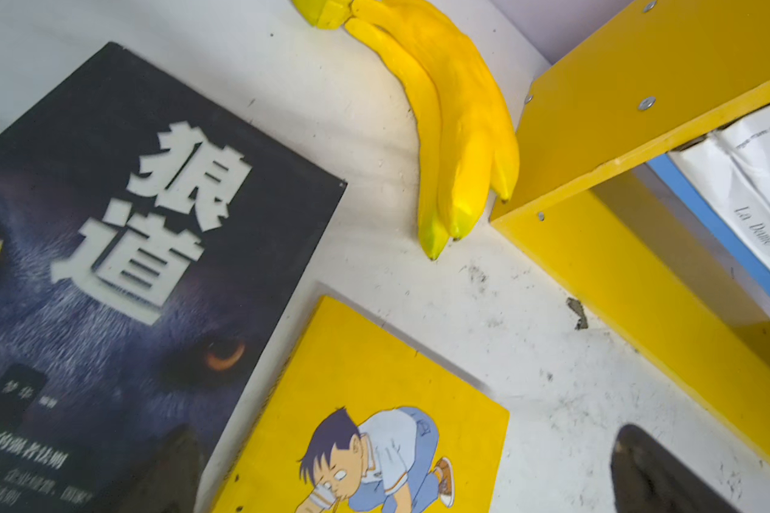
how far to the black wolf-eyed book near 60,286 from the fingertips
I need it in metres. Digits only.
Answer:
0.173
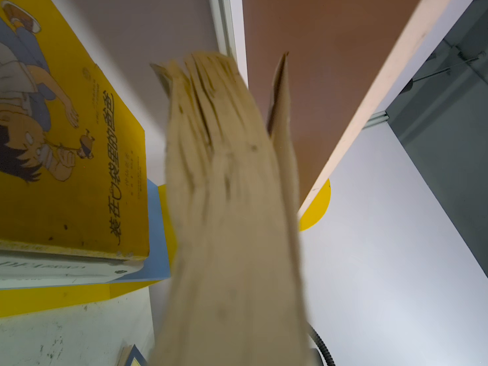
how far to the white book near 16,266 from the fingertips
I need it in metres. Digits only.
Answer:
0.150
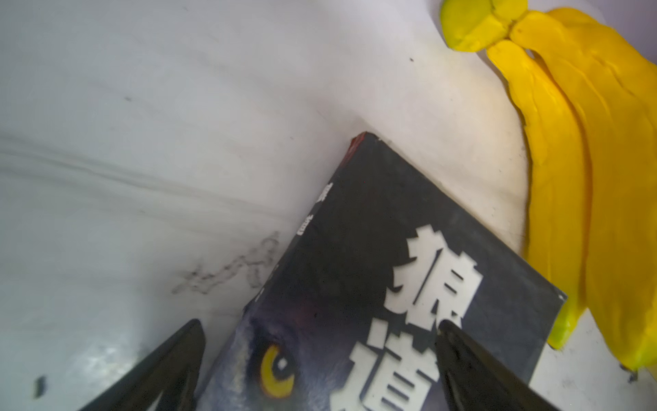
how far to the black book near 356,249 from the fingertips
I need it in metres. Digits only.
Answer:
0.035
